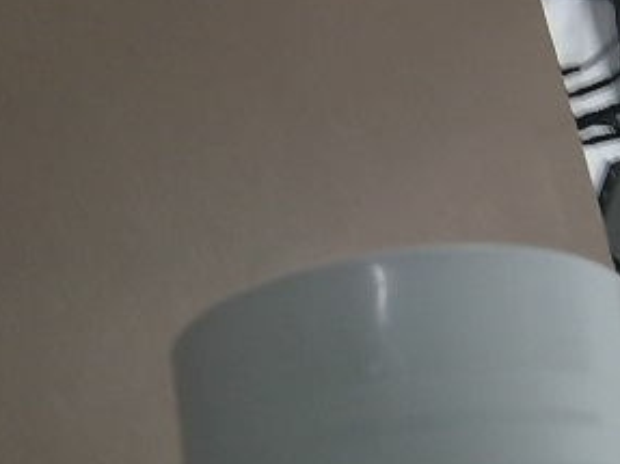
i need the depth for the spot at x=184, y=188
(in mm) 364 mm
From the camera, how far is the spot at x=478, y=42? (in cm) 46.0 cm
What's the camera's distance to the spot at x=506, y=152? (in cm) 46.5 cm
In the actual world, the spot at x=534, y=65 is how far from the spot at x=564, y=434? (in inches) 15.4 in
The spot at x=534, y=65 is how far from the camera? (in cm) 48.2 cm
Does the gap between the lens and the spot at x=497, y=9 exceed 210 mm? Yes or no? yes
